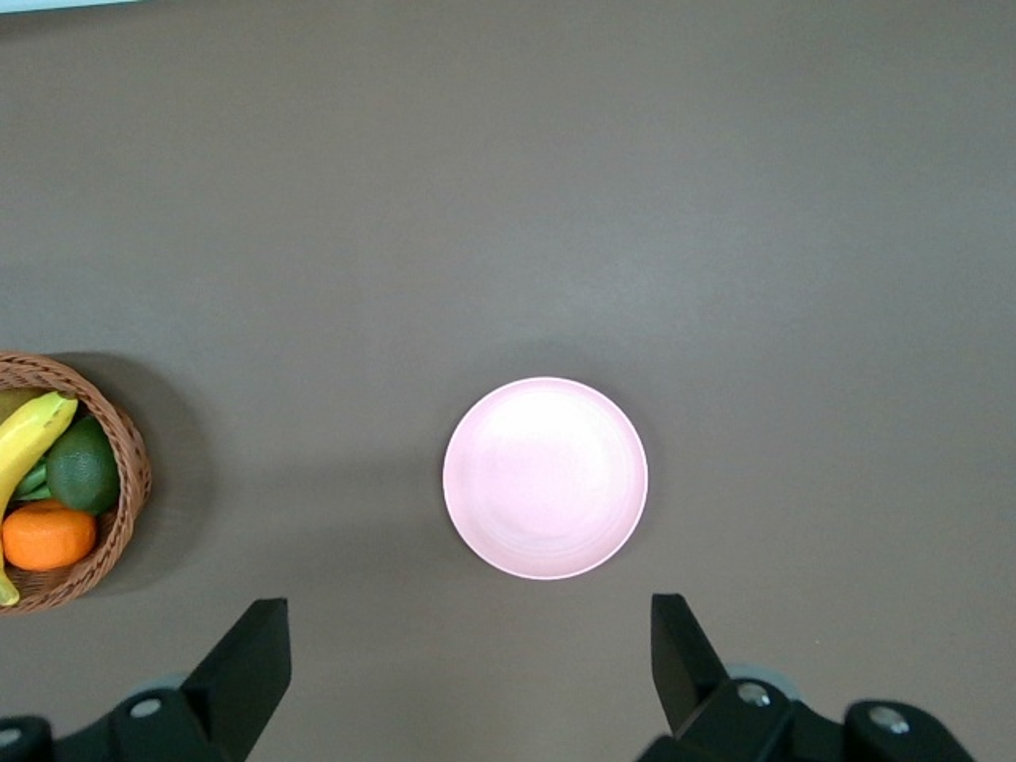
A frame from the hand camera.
Input: As a diptych made by cutting this image in two, which panel shows the part of the basket near column 43, row 588, right or left?
Output: Left
Input: Where would you grab the yellow banana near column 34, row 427, its right or left side, to pull it out toward the nearest side edge of the image?
Output: Left
Input: The yellow banana gets reached by a sideways scan starting at the image centre if the scan goes which way, left or right?
Output: Left
Input: If you covered the half of the photo that does show the part of the basket near column 43, row 588, which half would stay visible, left or right?
Output: Right
